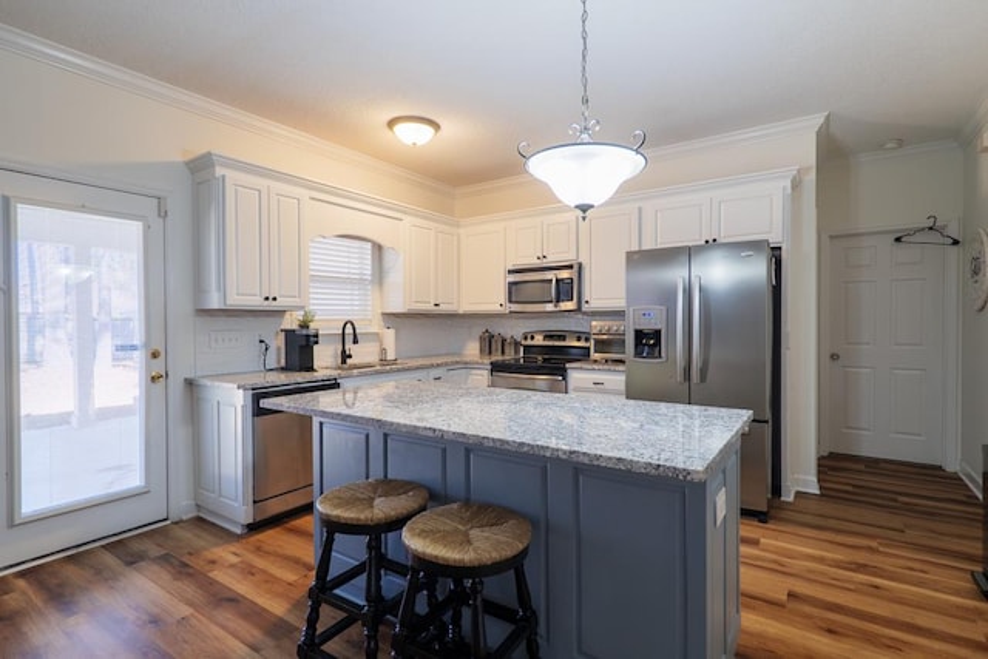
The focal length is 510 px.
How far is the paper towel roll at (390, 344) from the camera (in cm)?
458.2
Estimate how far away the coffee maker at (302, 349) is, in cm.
365.1
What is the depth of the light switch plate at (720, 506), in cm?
158.9
